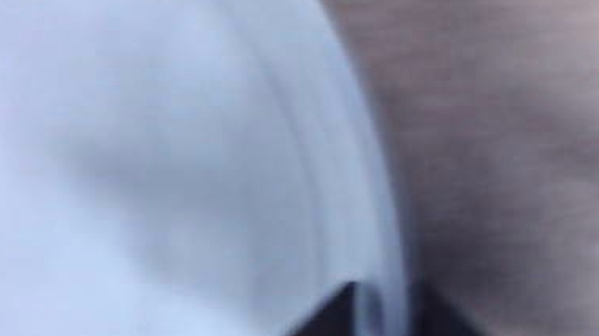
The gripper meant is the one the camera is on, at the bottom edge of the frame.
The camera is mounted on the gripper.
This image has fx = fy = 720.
The plate seen at 73,157 appears at a camera distance of 16.4 centimeters.
The plate seen at 73,157 lies to the gripper's left.
